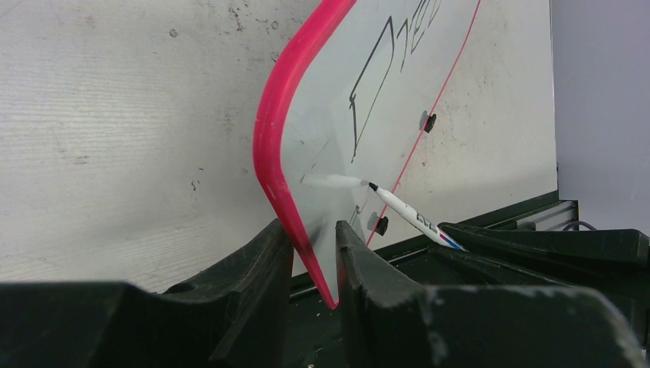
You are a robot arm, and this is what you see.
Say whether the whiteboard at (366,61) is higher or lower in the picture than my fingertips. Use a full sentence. The whiteboard at (366,61) is higher in the picture.
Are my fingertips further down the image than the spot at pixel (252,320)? No.
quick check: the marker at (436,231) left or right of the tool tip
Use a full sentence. In this image, the marker at (436,231) sits on the gripper's right.
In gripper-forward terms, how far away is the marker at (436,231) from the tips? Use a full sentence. In the gripper's forward direction, the gap from the tips to the marker at (436,231) measures 50 mm.
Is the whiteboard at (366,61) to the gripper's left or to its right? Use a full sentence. For alignment with the whiteboard, the direction of travel is right.
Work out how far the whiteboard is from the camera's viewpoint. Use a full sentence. The distance from the camera to the whiteboard is 119 mm.
